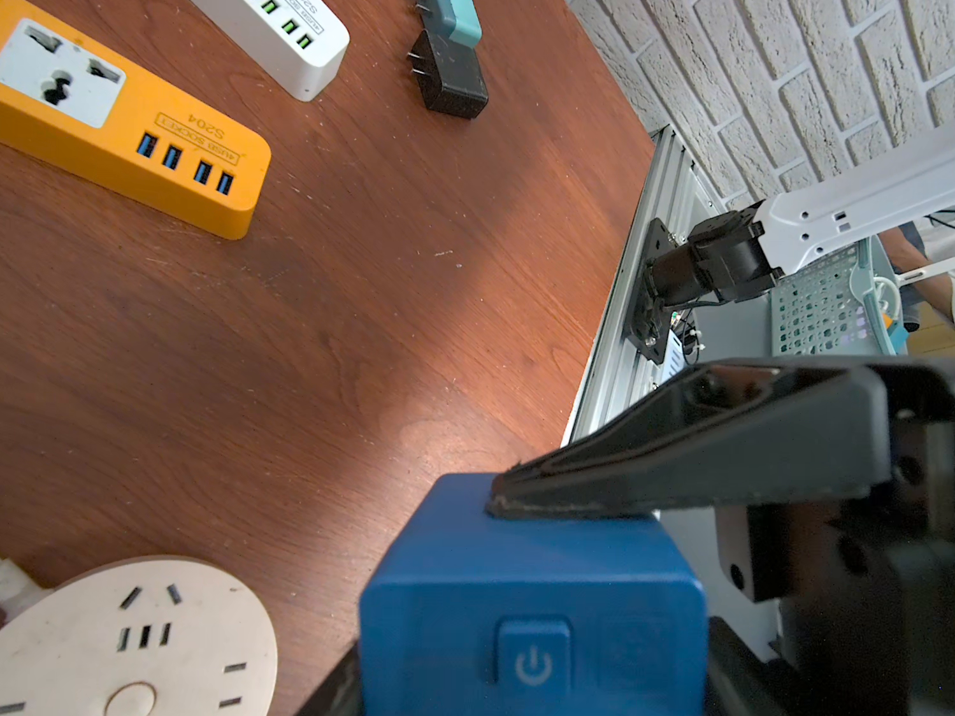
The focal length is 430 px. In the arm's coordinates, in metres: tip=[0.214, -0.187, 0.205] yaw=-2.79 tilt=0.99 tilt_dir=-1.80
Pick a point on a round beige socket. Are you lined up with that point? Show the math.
Round beige socket: pixel (99, 664)
Spot straight below the gripper: (538, 625)
Offset right in the picture ≈ -0.078 m
Offset up in the picture ≈ -0.028 m
Picture right, in the arm's axes = (cos(yaw), sin(yaw)) = (cos(-2.79), sin(-2.79)) = (-0.939, -0.344)
Picture up, in the arm's axes = (-sin(yaw), cos(yaw)) = (0.344, -0.939)
Move = offset right * picture right + offset up * picture up = -0.078 * (-0.939, -0.344) + (-0.028) * (0.344, -0.939) = (0.064, 0.053) m
New position = tip + move = (0.214, -0.187) + (0.064, 0.053) = (0.278, -0.134) m
Length of the move = sqrt(0.064^2 + 0.053^2) = 0.083 m
Lined up (within 0.02 m)? 0.083 >= 0.02, so no
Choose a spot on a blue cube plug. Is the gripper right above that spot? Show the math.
Blue cube plug: pixel (532, 630)
Spot straight below the gripper: (538, 625)
Offset right in the picture ≈ -0.021 m
Offset up in the picture ≈ 0.004 m
Picture right, in the arm's axes = (cos(yaw), sin(yaw)) = (cos(-2.79), sin(-2.79)) = (-0.939, -0.344)
Picture up, in the arm's axes = (-sin(yaw), cos(yaw)) = (0.344, -0.939)
Move = offset right * picture right + offset up * picture up = -0.021 * (-0.939, -0.344) + 0.004 * (0.344, -0.939) = (0.021, 0.003) m
New position = tip + move = (0.214, -0.187) + (0.021, 0.003) = (0.235, -0.184) m
Length of the move = sqrt(0.021^2 + 0.003^2) = 0.021 m
Lined up (within 0.02 m)? 0.021 >= 0.02, so no
